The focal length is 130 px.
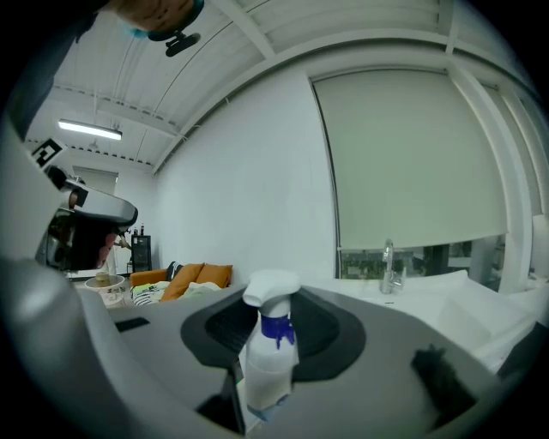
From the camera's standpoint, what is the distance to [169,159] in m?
2.13

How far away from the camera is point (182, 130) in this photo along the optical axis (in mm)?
1514

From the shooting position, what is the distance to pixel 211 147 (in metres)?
1.26

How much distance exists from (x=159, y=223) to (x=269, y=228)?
102.46 inches

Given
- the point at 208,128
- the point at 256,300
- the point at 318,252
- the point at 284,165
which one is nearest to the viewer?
the point at 256,300

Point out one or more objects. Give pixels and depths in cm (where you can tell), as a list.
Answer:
- white spray bottle [267,360]
- faucet [388,265]: 44.0 cm

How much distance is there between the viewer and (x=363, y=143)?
0.70 meters

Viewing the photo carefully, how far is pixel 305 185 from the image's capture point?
72.0 cm

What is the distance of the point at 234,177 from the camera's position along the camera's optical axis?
39.90 inches

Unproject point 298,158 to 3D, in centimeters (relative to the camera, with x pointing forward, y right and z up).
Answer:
(75.2, 13.2, 38.7)

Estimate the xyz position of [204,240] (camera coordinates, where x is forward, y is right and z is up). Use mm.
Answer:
(1165, -711, -199)

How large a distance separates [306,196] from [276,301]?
674mm

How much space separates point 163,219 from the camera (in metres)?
1.93

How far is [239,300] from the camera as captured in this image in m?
0.08

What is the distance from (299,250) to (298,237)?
7.8 centimetres

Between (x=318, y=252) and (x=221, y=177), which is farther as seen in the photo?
(x=221, y=177)

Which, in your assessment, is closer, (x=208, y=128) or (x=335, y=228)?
(x=335, y=228)

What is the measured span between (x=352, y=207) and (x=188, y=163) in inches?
80.63
